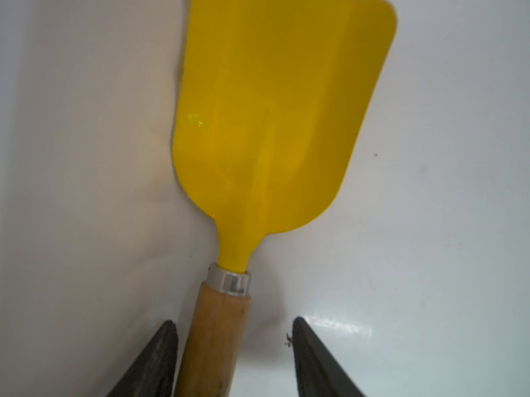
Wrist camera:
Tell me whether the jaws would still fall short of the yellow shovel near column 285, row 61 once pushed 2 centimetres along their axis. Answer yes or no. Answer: Yes
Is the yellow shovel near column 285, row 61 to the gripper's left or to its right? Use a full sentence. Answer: Measured against the claw, the yellow shovel near column 285, row 61 lies right.
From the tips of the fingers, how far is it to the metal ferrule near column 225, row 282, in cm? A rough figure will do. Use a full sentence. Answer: Distance from the claw tips to the metal ferrule near column 225, row 282 is estimated at 3 centimetres.
